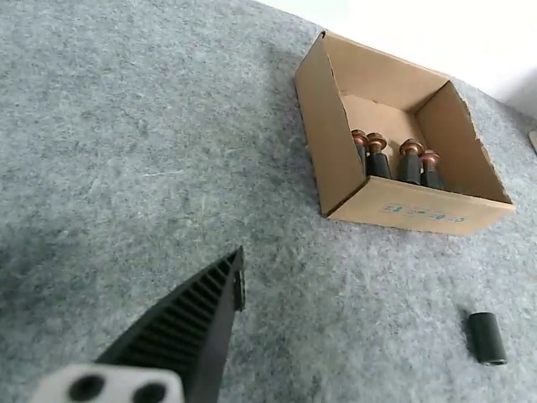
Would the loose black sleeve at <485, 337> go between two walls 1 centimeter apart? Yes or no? No.
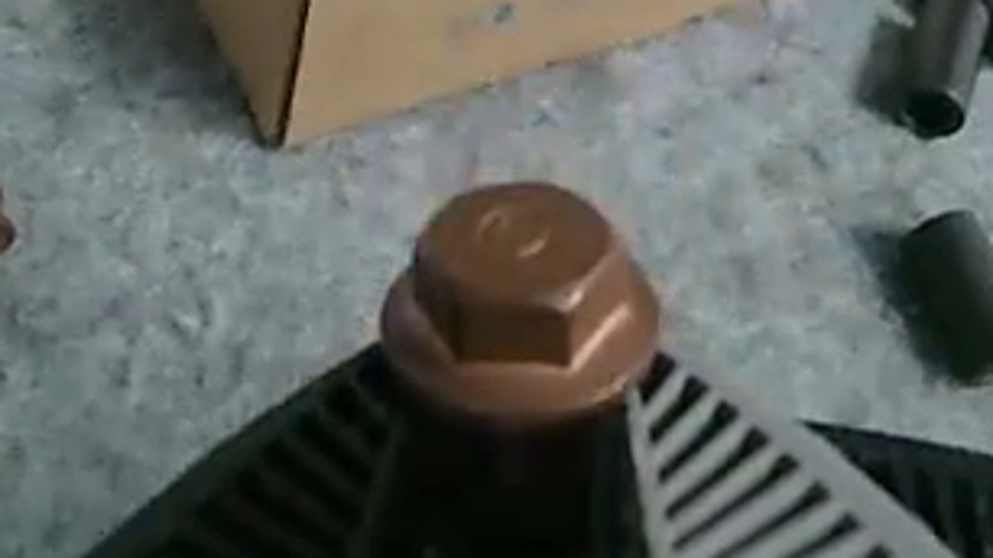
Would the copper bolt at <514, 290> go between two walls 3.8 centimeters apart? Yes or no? Yes.
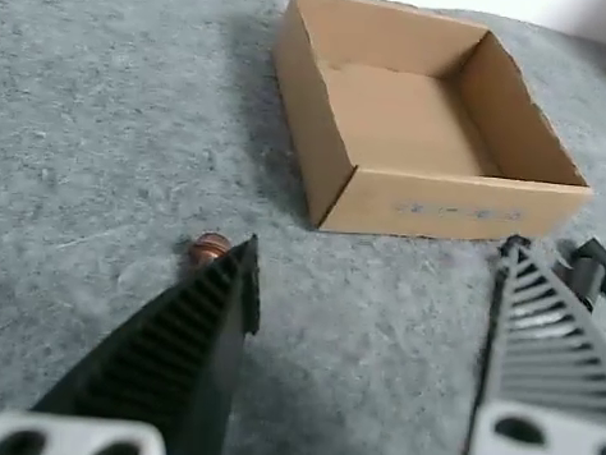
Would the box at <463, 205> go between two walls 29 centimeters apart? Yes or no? Yes.
